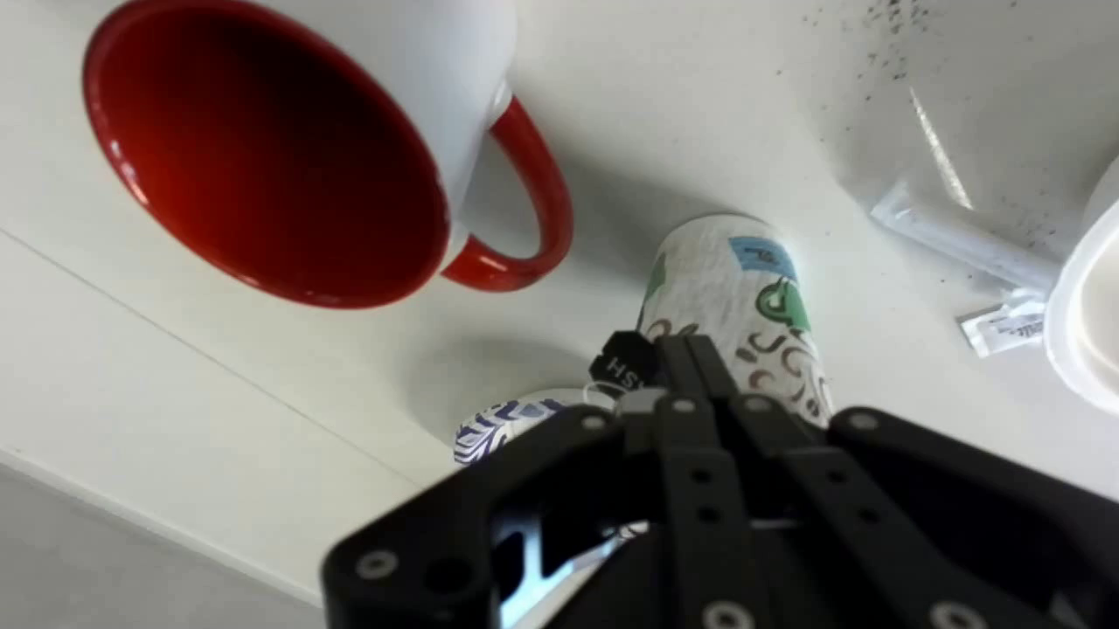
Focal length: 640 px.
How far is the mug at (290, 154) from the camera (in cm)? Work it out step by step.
Real span ≈ 13.2 cm
Opposite edges: (105, 154), (549, 154)
Span in pixels = 549 − 105 = 444 px
Distance = focal length × real span ÷ span in pixels = 640 × 13.2 ÷ 444 = 19.0 cm
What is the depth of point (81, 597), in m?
0.340
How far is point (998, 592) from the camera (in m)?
0.072
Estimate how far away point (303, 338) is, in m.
0.388
